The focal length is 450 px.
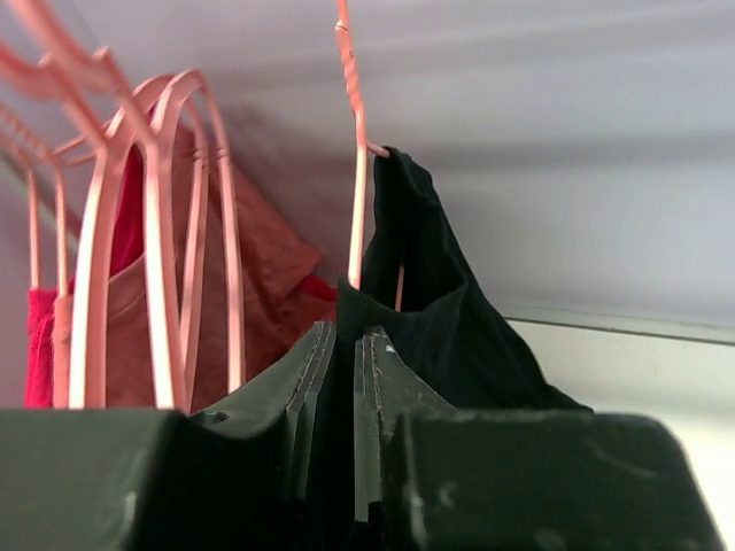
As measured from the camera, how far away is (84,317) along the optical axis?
20.9 centimetres

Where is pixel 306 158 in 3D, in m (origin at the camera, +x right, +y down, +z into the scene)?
(-0.068, -0.149, 0.539)

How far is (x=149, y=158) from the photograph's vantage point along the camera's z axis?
24.9 centimetres

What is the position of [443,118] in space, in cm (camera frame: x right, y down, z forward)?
(8.1, -16.3, 44.5)

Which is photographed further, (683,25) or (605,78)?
(605,78)

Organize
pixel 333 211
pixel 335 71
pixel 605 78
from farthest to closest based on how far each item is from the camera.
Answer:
pixel 333 211
pixel 335 71
pixel 605 78

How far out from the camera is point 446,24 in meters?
0.374

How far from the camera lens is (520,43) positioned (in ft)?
1.210

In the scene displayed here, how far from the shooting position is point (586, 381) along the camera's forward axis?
547mm

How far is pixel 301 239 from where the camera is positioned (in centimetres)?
65.9

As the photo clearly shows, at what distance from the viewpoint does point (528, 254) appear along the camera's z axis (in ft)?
1.842

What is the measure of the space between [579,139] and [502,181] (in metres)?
0.088

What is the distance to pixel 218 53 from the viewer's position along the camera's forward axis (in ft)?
1.489

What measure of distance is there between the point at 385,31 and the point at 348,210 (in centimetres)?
24.0

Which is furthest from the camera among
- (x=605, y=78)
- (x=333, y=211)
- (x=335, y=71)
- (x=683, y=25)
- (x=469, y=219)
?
(x=333, y=211)

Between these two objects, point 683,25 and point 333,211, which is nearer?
point 683,25

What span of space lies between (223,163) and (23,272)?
8.42 inches

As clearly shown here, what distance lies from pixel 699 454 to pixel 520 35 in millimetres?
464

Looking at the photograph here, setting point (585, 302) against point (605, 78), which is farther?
point (585, 302)

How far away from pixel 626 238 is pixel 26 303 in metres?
0.627

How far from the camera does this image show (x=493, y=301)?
0.656 metres

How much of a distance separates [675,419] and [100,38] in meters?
0.757

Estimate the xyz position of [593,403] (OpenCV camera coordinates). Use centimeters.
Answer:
(27.4, 14.4, 53.0)
